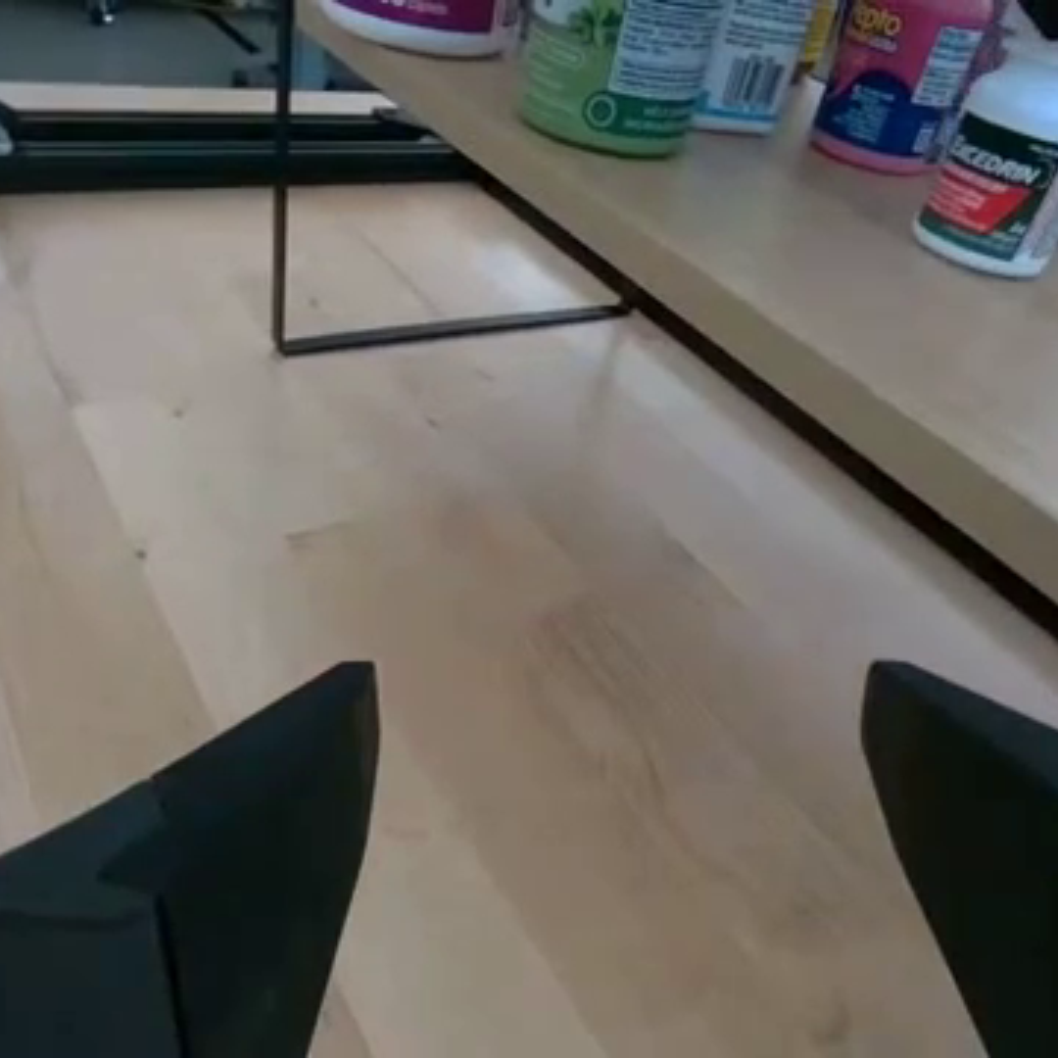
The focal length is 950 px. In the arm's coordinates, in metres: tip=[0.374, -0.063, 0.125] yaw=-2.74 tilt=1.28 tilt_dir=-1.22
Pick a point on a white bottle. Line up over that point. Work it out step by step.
White bottle: at (1035, 130)
Going straight down, the gripper lands: below the picture
Error right in the picture ≈ 0.106 m
Error up in the picture ≈ 0.163 m
Picture right, in the arm's axes = (cos(yaw), sin(yaw)) = (cos(-2.74), sin(-2.74)) = (-0.920, -0.391)
Picture up, in the arm's axes = (-sin(yaw), cos(yaw)) = (0.391, -0.920)
Move = error right × picture right + error up × picture up = 0.106 × (-0.920, -0.391) + 0.163 × (0.391, -0.920) = (-0.034, -0.191) m
Goal = tip + move = (0.374, -0.063) + (-0.034, -0.191) = (0.340, -0.254) m
Distance to move = √((-0.034)² + (-0.191)²) = 0.194 m
Lined up before the move (within 0.02 m)? 0.194 ≥ 0.02, so no
